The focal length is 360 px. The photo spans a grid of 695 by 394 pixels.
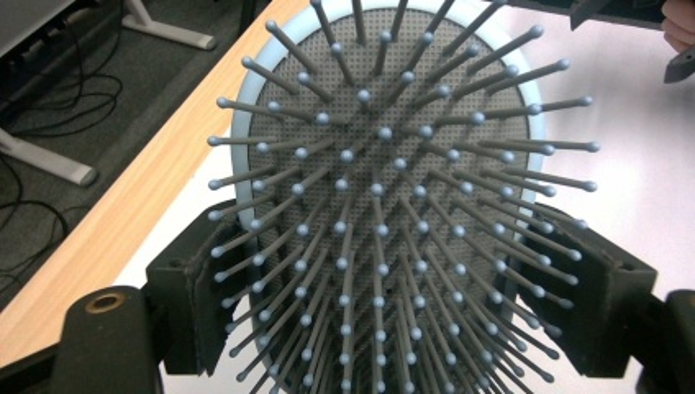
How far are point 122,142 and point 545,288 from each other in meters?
1.553

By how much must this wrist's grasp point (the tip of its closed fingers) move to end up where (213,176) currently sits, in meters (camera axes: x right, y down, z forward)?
(-0.151, -0.029, 0.263)

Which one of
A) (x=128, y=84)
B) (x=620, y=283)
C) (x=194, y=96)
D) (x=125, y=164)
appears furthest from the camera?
(x=128, y=84)

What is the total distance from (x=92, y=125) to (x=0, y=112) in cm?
41.4

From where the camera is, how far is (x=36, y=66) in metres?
1.573

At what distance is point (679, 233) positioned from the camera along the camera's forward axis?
0.317 metres

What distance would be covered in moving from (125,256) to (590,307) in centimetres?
40.0

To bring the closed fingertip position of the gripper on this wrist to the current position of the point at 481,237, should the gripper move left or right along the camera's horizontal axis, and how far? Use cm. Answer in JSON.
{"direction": "right", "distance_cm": 2.3}

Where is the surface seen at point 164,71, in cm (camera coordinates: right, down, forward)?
(-78.5, -54.0, 151.8)

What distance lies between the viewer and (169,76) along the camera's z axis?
4.925ft

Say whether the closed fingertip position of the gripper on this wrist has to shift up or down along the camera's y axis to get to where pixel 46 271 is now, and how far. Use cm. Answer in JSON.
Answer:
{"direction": "down", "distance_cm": 6.8}

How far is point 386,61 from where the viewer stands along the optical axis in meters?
0.078

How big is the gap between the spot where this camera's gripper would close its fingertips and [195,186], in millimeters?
309

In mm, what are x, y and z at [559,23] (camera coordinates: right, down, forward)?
(278, -227, 463)

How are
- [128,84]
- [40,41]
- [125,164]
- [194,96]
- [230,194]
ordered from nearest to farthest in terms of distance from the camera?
1. [230,194]
2. [194,96]
3. [125,164]
4. [128,84]
5. [40,41]

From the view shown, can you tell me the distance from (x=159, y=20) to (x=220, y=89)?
1601mm

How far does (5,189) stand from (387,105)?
1688mm

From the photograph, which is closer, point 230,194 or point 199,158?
point 230,194

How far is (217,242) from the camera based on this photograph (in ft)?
0.248

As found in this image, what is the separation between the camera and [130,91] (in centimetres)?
146.6

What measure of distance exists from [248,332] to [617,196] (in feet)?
1.192

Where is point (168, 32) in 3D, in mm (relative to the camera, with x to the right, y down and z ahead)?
(-813, -747, 1599)

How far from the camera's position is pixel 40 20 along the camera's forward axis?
132.3 centimetres

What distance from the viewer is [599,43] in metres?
0.441

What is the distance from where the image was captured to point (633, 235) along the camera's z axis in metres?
0.319

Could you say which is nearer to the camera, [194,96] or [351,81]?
[351,81]
